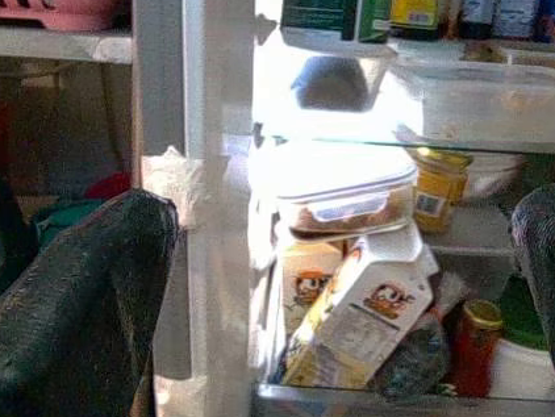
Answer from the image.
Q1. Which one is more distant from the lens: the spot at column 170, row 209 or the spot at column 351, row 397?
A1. The spot at column 351, row 397.

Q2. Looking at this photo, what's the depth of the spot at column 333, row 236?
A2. Around 0.495 metres.

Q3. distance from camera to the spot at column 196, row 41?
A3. Around 0.256 metres.

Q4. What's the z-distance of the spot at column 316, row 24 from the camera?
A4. Around 0.383 metres.

